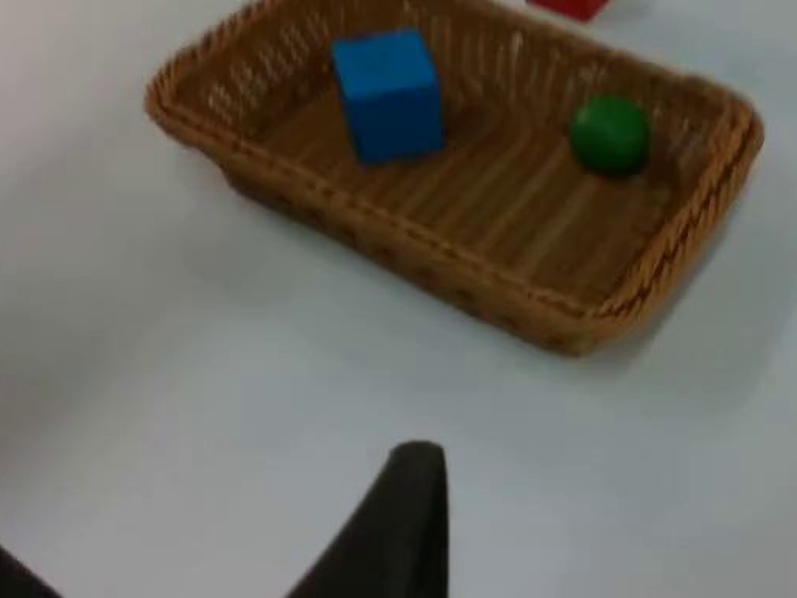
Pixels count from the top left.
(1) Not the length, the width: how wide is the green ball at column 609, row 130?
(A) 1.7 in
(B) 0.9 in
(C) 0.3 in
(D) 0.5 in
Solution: A
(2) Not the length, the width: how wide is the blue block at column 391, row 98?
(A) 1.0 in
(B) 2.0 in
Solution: B
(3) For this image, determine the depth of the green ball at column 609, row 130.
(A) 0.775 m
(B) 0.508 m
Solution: B
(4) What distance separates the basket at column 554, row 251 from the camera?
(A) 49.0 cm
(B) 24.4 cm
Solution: A
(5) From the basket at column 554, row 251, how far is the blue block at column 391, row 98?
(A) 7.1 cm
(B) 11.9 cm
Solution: B
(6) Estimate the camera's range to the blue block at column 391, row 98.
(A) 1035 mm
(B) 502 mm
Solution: B
